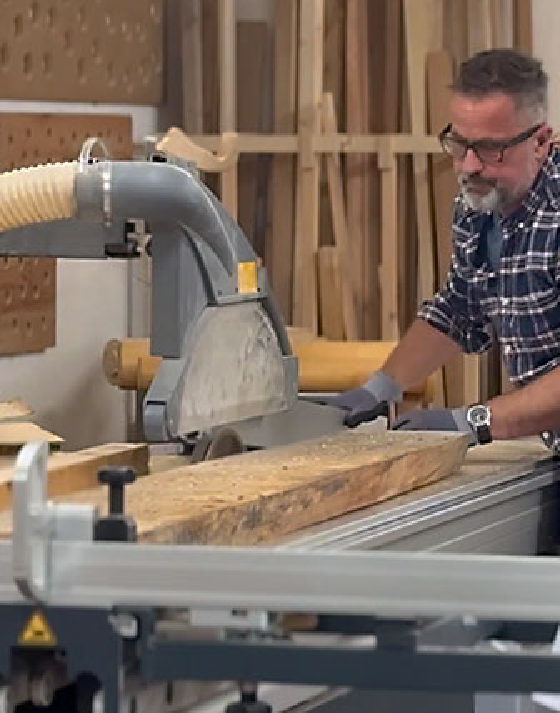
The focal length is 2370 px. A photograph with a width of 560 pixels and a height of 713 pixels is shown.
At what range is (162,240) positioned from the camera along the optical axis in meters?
3.19

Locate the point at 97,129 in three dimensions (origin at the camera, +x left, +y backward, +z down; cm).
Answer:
(51, -675, -64)

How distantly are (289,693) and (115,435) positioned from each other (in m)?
4.04

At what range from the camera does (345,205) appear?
6.90 meters

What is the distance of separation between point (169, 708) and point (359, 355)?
11.1ft

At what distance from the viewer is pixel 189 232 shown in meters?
3.18

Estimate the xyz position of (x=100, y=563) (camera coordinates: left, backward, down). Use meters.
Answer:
(0.18, -2.38, 0.21)

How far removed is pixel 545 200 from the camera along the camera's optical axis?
404 cm

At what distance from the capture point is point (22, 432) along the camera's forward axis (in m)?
3.03

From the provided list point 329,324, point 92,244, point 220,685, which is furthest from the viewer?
point 329,324

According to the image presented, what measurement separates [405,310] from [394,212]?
30 centimetres

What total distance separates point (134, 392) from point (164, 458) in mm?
3074

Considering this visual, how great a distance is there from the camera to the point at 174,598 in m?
2.33

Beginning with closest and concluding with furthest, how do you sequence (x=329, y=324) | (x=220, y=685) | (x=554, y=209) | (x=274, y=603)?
1. (x=274, y=603)
2. (x=220, y=685)
3. (x=554, y=209)
4. (x=329, y=324)

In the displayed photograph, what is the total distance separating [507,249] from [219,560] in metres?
1.85

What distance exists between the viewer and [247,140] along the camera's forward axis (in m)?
6.75

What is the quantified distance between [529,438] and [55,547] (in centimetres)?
210

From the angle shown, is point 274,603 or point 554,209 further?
point 554,209

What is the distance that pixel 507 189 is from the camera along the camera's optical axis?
4060 millimetres

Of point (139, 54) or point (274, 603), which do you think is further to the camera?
point (139, 54)

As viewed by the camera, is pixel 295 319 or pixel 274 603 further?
pixel 295 319

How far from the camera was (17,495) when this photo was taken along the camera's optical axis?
236 centimetres

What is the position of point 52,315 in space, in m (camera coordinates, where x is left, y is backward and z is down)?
(0.62, -6.51, -0.11)
